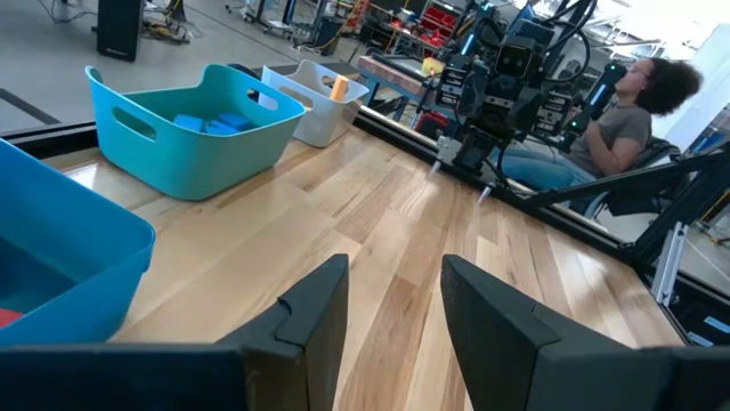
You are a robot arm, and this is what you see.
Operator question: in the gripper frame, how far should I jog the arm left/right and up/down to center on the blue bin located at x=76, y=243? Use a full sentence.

The alignment correction needed for the blue bin located at x=76, y=243 in the gripper's own frame is 0.19m to the left and 0.04m down.

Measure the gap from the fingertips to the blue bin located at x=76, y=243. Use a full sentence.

The straight-line distance between the gripper tips and the blue bin located at x=76, y=243 is 0.22m.

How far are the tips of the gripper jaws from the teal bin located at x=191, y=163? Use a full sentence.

Measured at the fingertips, my distance to the teal bin located at x=191, y=163 is 0.26m.

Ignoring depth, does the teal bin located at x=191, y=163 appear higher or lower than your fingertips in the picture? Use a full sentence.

In the picture, the teal bin located at x=191, y=163 appears higher than the fingertips.

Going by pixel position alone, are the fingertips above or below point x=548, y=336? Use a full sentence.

In the camera image, the fingertips are above point x=548, y=336.

